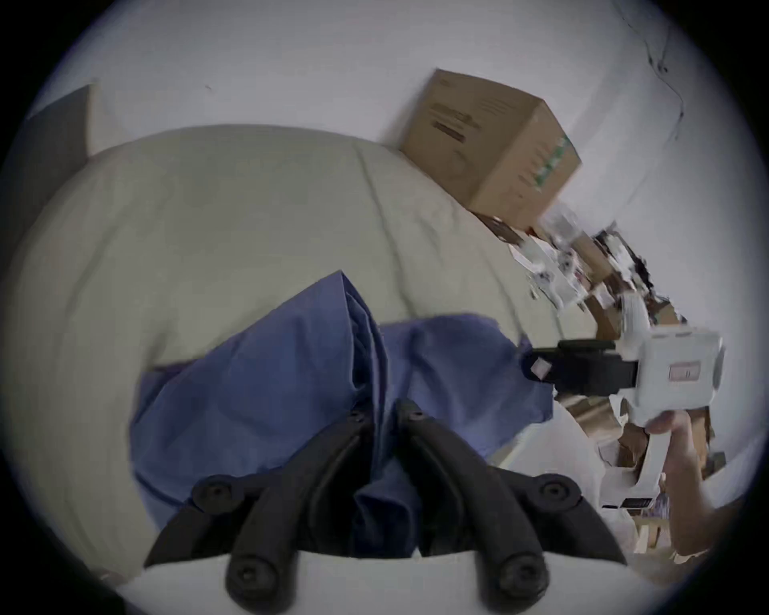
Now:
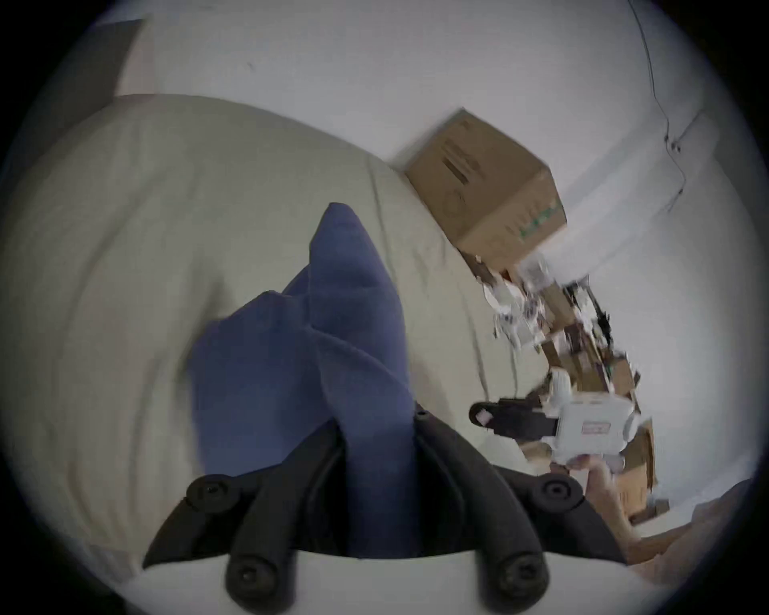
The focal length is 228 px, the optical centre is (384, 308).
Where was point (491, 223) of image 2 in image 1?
[500, 175]
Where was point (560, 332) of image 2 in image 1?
[600, 284]
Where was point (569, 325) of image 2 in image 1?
[608, 276]
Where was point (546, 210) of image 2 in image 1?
[556, 150]
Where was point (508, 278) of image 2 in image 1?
[534, 234]
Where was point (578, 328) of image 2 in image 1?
[617, 278]
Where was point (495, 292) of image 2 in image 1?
[523, 251]
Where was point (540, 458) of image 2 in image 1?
[601, 428]
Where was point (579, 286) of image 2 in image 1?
[609, 234]
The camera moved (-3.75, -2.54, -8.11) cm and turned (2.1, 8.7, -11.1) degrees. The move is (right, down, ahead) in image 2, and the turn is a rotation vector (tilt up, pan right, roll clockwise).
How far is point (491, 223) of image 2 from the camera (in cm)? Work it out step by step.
Match in image 1: (500, 175)
Lens distortion: too large to triangulate
Estimated depth ≈ 77.6 cm
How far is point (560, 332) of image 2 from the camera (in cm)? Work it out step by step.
Match in image 1: (600, 284)
Lens distortion: too large to triangulate
Estimated depth ≈ 122.4 cm
